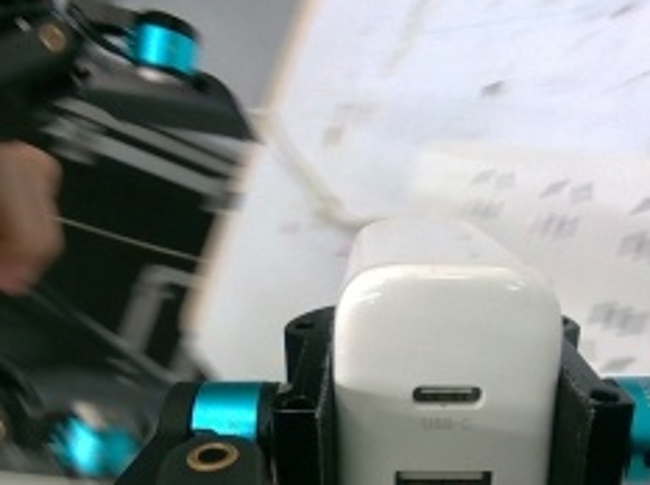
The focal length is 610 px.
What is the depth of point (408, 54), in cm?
40.1
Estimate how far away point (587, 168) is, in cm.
22.4
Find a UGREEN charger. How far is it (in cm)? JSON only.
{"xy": [447, 316], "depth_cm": 8.1}
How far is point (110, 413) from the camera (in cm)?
14.0
